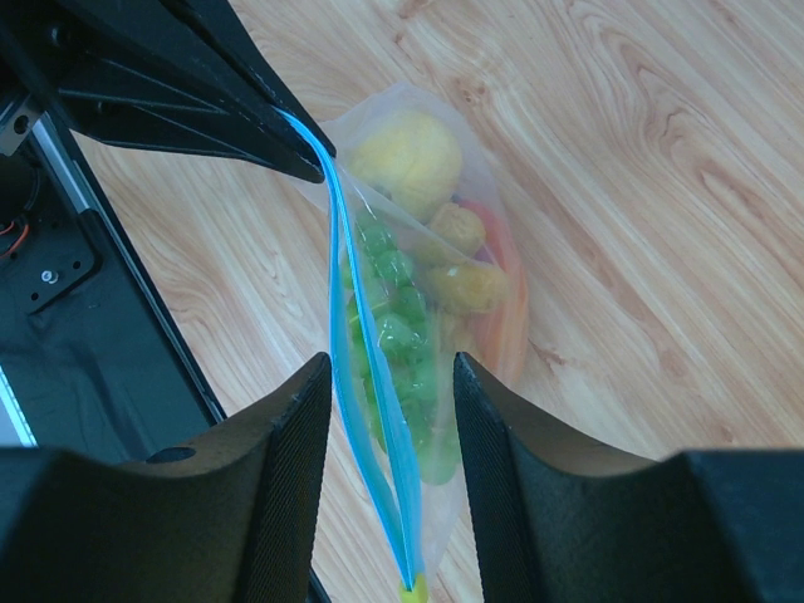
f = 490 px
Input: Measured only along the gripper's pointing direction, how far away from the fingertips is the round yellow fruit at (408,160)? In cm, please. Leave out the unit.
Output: 12.7
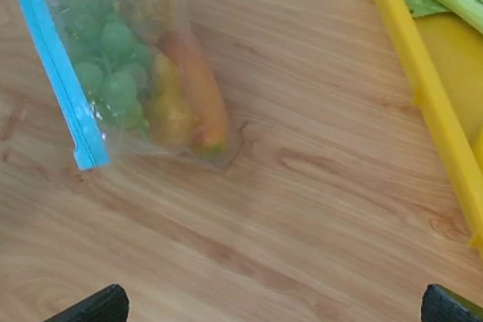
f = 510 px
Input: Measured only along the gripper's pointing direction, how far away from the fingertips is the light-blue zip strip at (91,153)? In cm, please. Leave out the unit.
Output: 11.3
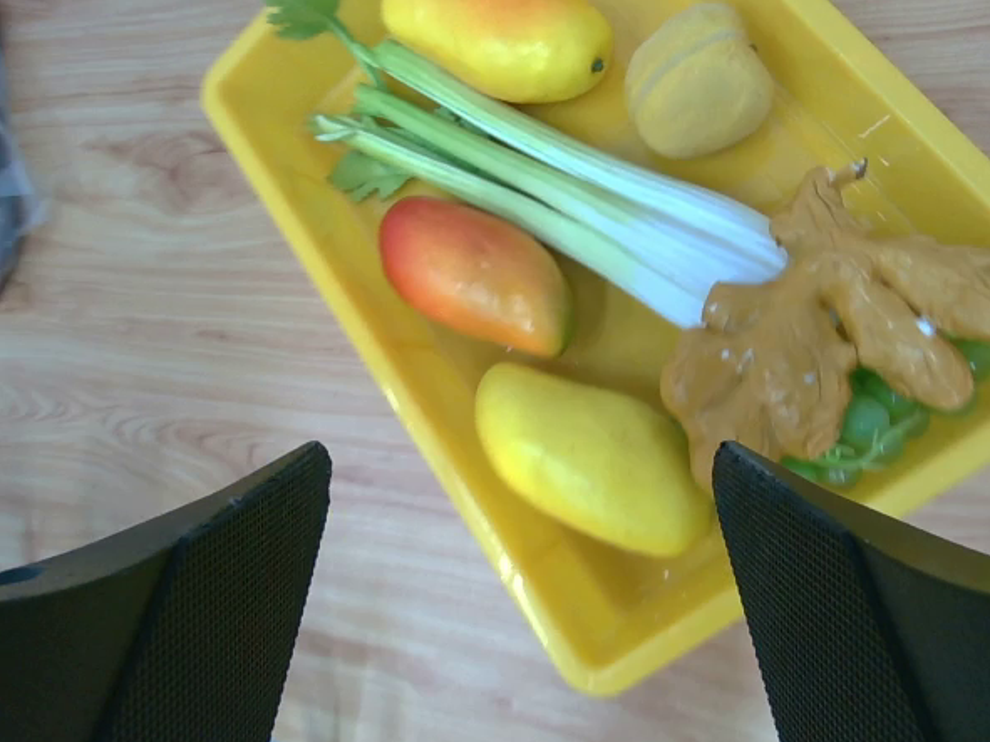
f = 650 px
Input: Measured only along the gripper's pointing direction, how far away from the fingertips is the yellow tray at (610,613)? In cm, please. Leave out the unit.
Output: 2.8
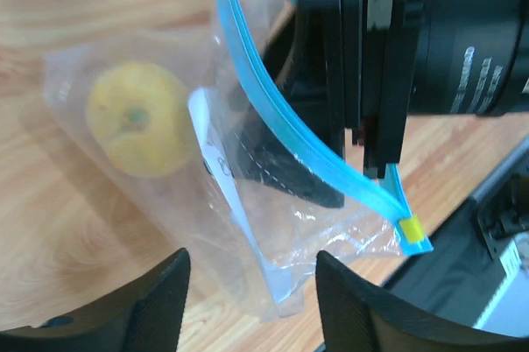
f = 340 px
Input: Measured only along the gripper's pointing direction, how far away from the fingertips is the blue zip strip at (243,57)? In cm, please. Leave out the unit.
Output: 4.0
